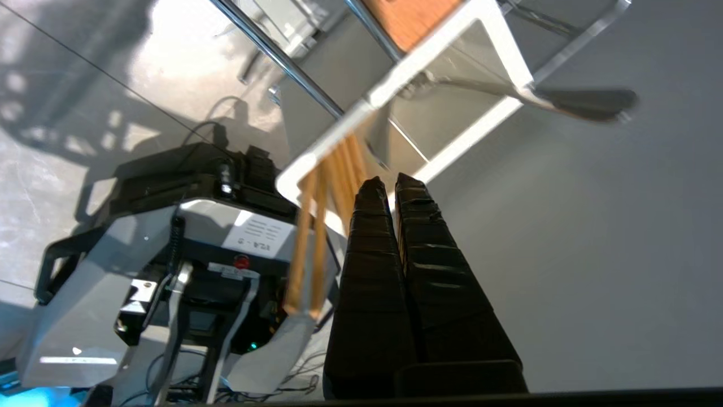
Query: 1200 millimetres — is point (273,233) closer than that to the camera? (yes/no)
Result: Yes
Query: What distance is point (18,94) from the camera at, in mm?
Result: Around 638 millimetres.
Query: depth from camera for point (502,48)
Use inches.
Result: 7.7 inches or so.
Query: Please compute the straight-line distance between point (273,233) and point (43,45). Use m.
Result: Roughly 0.481 metres in a straight line.
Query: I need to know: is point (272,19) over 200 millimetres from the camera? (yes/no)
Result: Yes
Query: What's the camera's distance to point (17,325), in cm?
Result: 95.9 centimetres from the camera.
